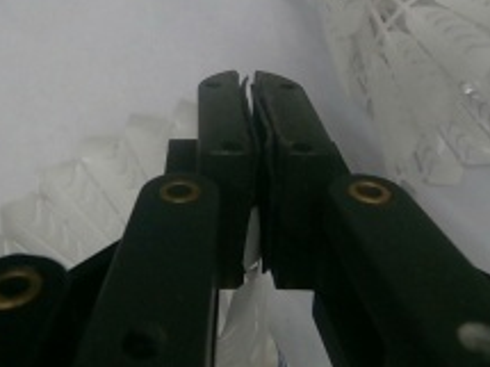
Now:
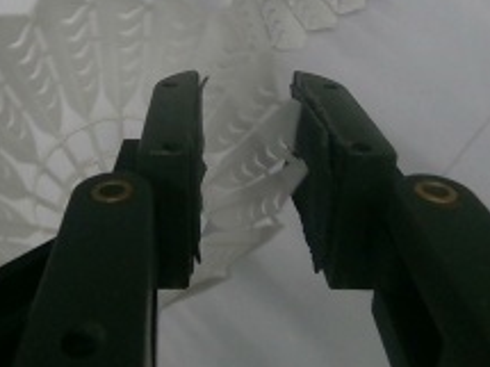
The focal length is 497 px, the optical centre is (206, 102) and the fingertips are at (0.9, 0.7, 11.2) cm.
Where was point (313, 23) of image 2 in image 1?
[470, 156]
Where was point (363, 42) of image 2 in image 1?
out of view
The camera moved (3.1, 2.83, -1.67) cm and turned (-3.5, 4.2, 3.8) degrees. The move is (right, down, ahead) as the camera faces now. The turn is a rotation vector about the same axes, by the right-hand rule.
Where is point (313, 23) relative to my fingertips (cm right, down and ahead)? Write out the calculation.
In image 1: (470, 156)
Lens distortion: small
Without the rotation = (470, 156) rotated by (3.5, -4.2, -3.8) degrees = (426, 108)
Disparity in x = 426 − 313 = 113 px
Pixels from centre = 426 − 206 = 220 px
Depth = (focal length × move right − pixels from centre × move ahead) / disparity = (497 × 3.1 − 220 × (-1.67)) / 113 = (1540.7 − (-367.4)) / 113 = 1908.1 / 113 = 16.9 cm
Right of the camera = (x − centre x) × depth / focal length = (313 − 206) × 16.9 / 497 = 3.6 cm
Down from the camera = (y − centre y) × depth / focal length = (23 − 102) × 16.9 / 497 = -2.7 cm
Offset = (right, down, depth) − fingertips = (3.6, -2.7, 16.9) − (0.9, 0.7, 11.2) = (2.7, -3.4, 5.7) cm
Between the fingers? no
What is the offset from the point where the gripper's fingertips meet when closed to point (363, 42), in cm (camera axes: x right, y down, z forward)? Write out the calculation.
In image 1: out of view, so can't triangulate
Estimated depth ≈ 16.2 cm
Right of the camera = (x − centre x) × depth / focal length = (363 − 206) × 16.2 / 497 = 5.1 cm
Down from the camera = (y − centre y) × depth / focal length = (42 − 102) × 16.2 / 497 = -2.0 cm
Offset = (right, down, depth) − fingertips = (5.1, -2.0, 16.2) − (0.9, 0.7, 11.2) = (4.2, -2.7, 5.0) cm
Between the fingers? no
